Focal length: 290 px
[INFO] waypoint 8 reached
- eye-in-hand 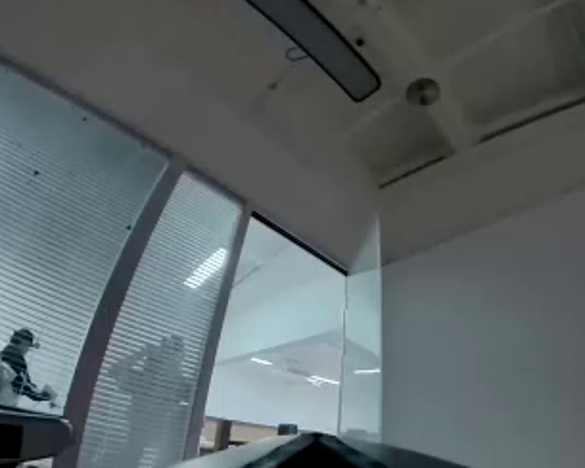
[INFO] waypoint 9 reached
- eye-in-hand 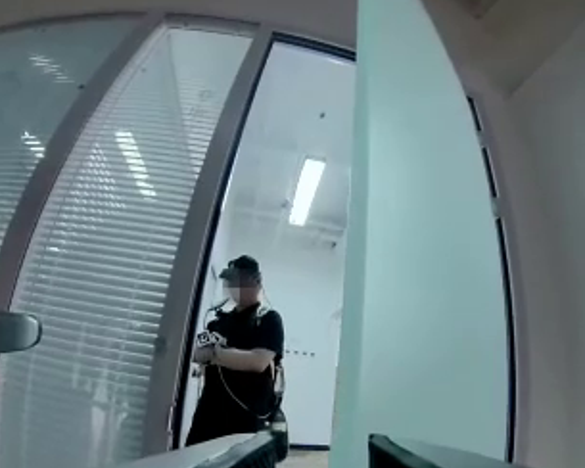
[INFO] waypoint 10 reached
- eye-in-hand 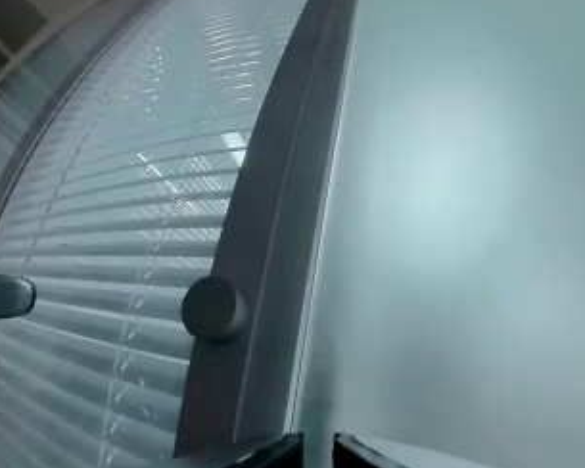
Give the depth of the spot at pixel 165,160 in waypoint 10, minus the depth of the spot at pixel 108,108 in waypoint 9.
-1.7 feet

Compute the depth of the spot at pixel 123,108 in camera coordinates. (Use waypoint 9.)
approximately 2.6 feet

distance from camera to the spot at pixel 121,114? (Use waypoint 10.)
approximately 1.1 feet

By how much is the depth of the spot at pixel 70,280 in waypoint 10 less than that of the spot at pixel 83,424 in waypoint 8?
1.6 feet

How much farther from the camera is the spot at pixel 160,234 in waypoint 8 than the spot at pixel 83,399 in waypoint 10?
3.5 feet

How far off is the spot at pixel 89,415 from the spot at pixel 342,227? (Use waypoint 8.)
approximately 6.2 feet

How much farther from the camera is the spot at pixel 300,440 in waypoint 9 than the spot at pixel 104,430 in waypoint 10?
10.5 feet

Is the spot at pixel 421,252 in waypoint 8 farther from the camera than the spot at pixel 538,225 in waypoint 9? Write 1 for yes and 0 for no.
1

